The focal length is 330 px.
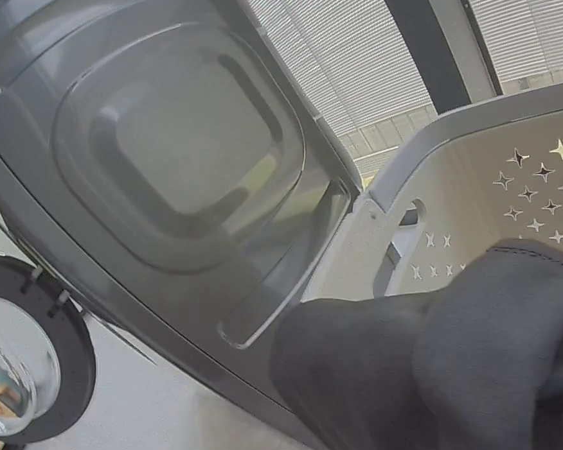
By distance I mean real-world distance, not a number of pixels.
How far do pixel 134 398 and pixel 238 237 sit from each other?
3.652ft

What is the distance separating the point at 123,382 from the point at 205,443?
2.860 feet

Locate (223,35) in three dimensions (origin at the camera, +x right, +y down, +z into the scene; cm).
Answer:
(-9.0, -24.8, 44.4)

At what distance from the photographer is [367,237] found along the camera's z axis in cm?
22.6

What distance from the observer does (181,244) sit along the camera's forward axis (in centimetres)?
38.1

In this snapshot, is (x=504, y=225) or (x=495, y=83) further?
(x=495, y=83)

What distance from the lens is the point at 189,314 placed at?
0.372m

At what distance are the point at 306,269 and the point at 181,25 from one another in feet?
1.168

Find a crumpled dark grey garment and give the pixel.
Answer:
[491,405]

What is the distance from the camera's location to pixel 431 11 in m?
0.424

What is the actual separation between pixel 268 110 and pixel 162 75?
0.479 feet

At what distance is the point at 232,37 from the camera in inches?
17.85

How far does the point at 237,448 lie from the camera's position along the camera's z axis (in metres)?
0.629

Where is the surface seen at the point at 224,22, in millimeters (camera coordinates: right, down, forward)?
(-92, -270, 447)

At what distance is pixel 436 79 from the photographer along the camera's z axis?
1.595 ft

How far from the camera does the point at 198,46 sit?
1.384 feet

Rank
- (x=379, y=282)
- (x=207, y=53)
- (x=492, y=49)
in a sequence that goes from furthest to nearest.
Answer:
(x=492, y=49) > (x=207, y=53) > (x=379, y=282)

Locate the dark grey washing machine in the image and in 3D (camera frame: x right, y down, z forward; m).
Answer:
(133, 97), at (-0.165, -0.137, 0.370)
